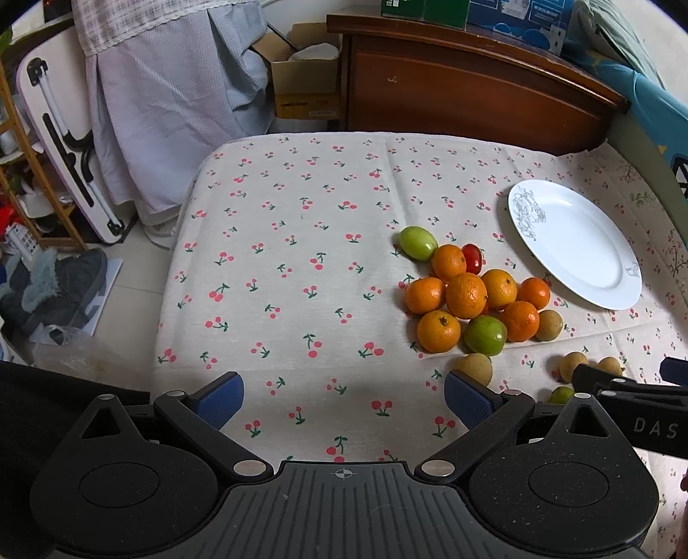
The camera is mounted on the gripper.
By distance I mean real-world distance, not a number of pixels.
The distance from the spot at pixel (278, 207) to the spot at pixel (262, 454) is 23 cm.
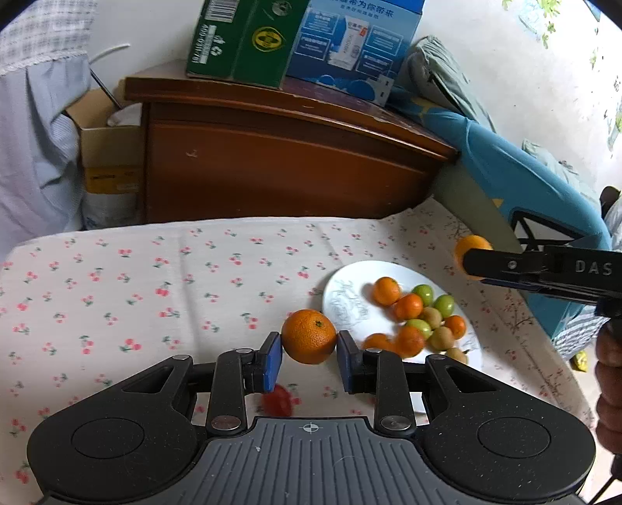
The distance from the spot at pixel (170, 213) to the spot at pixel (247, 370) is 34 cm.
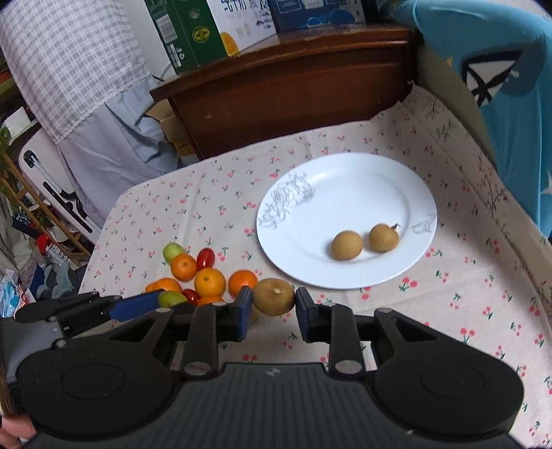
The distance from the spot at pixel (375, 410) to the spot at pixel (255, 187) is 34 cm.
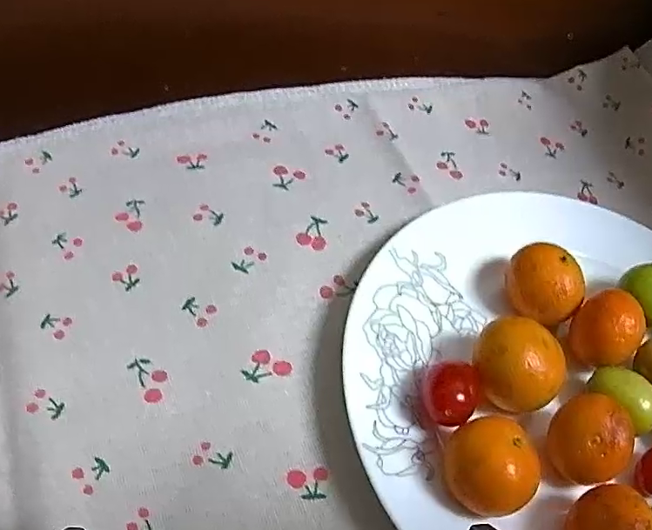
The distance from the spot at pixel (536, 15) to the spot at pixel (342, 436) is 28 cm.
